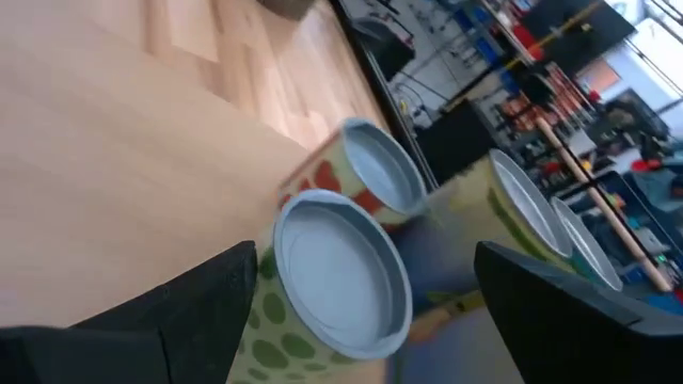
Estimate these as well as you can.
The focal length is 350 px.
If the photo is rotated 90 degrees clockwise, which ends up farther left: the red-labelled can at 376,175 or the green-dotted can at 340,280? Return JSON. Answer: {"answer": "the green-dotted can"}
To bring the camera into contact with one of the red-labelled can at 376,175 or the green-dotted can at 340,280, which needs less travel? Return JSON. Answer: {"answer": "the green-dotted can"}
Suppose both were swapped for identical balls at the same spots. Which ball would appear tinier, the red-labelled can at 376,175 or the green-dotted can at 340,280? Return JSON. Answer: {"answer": "the red-labelled can"}
